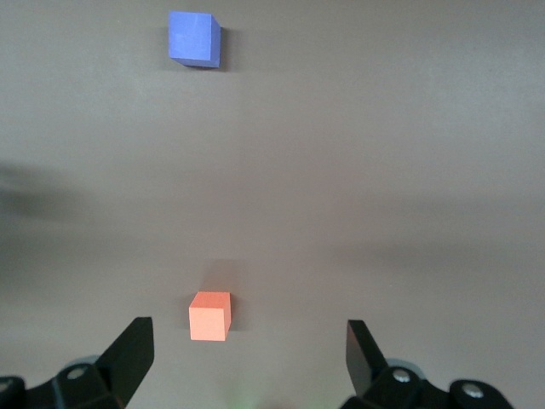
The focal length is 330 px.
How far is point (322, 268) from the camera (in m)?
0.591
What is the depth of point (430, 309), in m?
0.600
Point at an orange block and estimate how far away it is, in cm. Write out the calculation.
Location: (210, 307)
Edges: (209, 292), (209, 340)
Size in pixels = 340 - 292 = 48 px
Actual size: about 8.1 cm
Distance from the camera = focal length * actual size / size in pixels = 330 * 8.1 / 48 = 55.7 cm
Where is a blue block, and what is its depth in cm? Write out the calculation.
Location: (193, 31)
Edges: (168, 37), (219, 41)
Size in pixels = sqrt((219 - 168)^2 + (41 - 37)^2) = 51 px
Actual size: about 7.2 cm
Distance from the camera = focal length * actual size / size in pixels = 330 * 7.2 / 51 = 46.6 cm
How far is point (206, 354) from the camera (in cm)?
64.5
